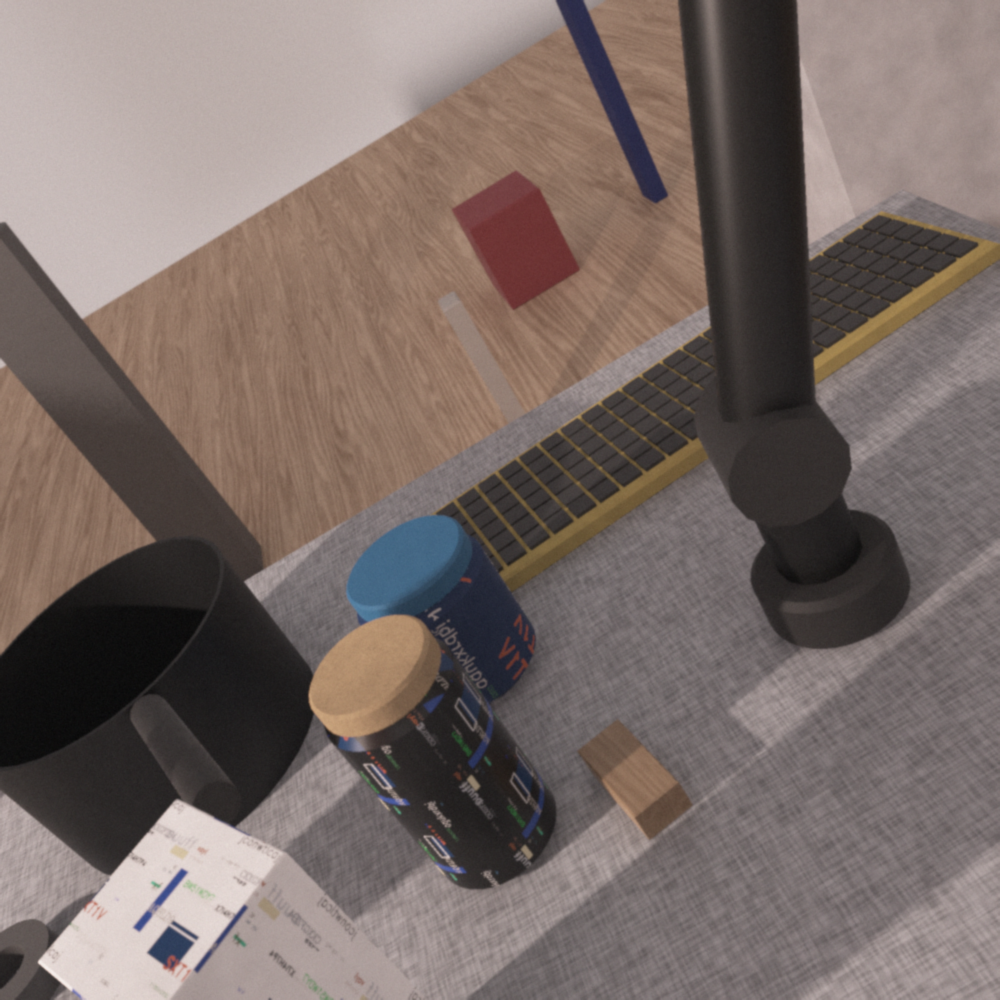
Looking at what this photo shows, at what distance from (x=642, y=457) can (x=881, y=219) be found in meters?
0.29

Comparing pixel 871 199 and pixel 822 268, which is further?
pixel 871 199

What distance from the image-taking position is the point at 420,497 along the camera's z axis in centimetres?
91.7

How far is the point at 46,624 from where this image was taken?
807 mm

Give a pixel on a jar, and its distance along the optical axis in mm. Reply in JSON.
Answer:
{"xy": [433, 751], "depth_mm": 518}

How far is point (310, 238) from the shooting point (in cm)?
425.3

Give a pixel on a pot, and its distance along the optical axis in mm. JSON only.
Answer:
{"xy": [112, 663], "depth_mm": 840}

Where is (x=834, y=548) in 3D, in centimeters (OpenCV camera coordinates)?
(16.8, 2.4, 56.8)

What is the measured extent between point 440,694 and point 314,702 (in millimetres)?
60

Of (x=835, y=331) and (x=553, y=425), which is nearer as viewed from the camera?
(x=835, y=331)

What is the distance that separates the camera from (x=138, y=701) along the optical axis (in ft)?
2.13

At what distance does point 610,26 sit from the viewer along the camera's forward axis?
4.54 meters

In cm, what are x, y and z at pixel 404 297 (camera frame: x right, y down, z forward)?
(-27.9, -59.1, 330.3)

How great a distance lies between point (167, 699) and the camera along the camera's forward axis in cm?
66.2

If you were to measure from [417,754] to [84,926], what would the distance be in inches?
6.40

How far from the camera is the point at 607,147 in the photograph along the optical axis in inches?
136.33

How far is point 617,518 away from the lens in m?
0.76

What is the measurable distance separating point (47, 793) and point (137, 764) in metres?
0.06
